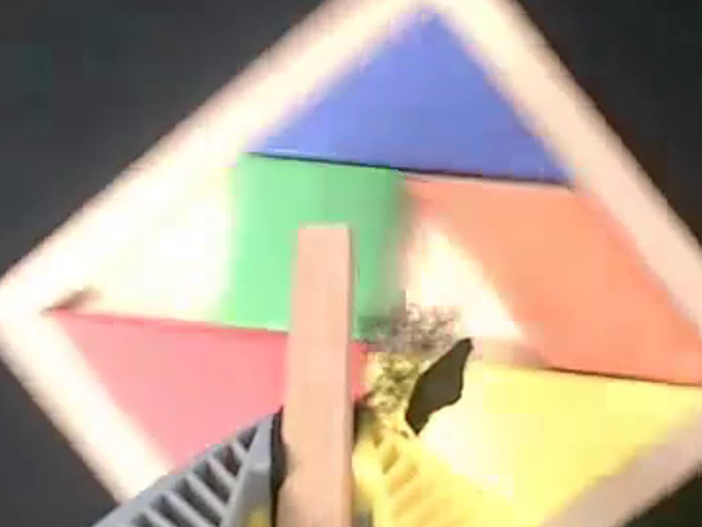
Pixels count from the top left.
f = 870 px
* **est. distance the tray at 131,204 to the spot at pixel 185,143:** 17mm.
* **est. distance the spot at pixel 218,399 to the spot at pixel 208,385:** 3mm.
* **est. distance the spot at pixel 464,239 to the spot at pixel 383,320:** 24mm.
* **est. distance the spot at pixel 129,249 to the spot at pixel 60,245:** 15mm.
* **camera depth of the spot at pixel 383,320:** 178mm.
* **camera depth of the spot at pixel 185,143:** 183mm.
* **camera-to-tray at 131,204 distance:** 182mm.
